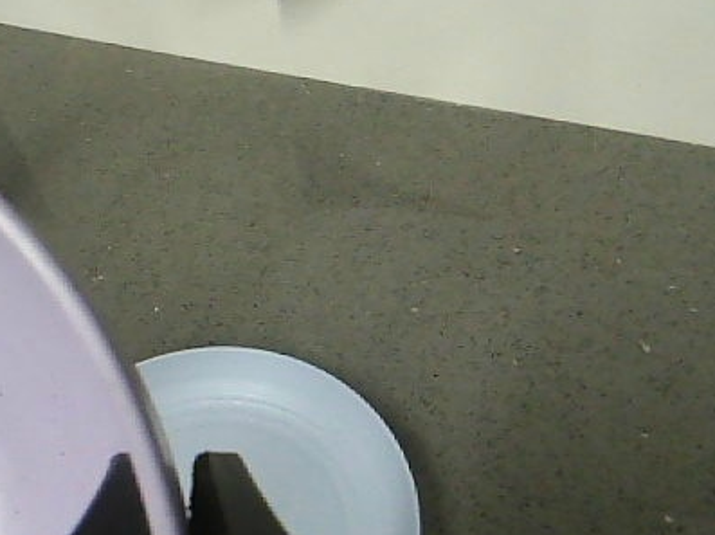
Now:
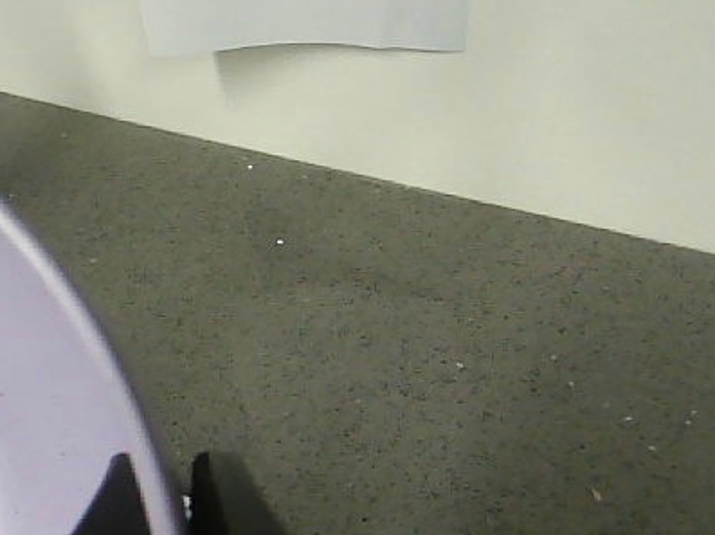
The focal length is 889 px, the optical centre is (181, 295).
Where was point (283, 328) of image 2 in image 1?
[349, 226]
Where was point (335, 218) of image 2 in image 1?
[392, 133]
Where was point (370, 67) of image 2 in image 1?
out of view
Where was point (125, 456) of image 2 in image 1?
on the gripper
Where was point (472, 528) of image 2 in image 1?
[534, 380]
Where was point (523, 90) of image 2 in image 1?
[572, 2]
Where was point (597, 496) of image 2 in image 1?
[646, 350]
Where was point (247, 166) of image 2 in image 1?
[305, 92]
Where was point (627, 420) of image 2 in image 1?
[671, 289]
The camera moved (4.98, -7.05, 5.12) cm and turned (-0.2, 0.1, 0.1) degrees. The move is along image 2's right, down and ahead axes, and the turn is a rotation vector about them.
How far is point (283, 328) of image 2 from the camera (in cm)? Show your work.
Match in image 1: (349, 226)
Lens distortion: small
With the camera's turn undone = (349, 226) rotated by (0.2, -0.1, -0.1) degrees = (347, 223)
Disparity in y = 223 - 328 = -105 px
Pixels from centre = 223 - 295 = -72 px
Depth = (focal length * move down - pixels from centre * move ahead) / disparity = (889 * (-7.05) - (-72) * 5.12) / (-105) = (-6267.45 - (-368.64)) / (-105) = -5898.81 / (-105) = 56.2 cm
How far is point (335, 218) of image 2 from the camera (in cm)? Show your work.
Match in image 1: (392, 133)
Lens distortion: small
With the camera's turn undone = (392, 133) rotated by (0.2, -0.1, -0.1) degrees = (390, 129)
Disparity in y = 129 - 218 = -89 px
Pixels from centre = 129 - 295 = -166 px
Depth = (focal length * move down - pixels from centre * move ahead) / disparity = (889 * (-7.05) - (-166) * 5.12) / (-89) = (-6267.45 - (-849.92)) / (-89) = -5417.53 / (-89) = 60.9 cm
